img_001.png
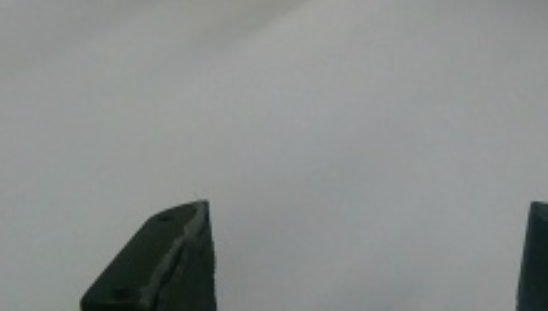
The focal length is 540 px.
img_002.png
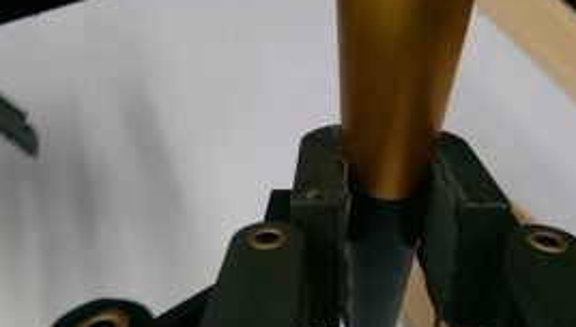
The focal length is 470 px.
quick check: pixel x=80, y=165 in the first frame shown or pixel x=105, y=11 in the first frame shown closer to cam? pixel x=80, y=165 in the first frame shown
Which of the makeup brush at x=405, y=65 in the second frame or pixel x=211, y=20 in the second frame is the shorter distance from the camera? the makeup brush at x=405, y=65 in the second frame
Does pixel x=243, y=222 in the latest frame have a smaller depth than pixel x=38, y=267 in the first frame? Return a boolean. false
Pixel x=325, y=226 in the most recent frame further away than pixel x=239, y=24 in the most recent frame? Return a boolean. false
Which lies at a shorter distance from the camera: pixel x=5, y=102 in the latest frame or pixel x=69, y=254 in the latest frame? pixel x=5, y=102 in the latest frame
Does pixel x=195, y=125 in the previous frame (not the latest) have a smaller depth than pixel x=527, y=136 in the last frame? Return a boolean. true
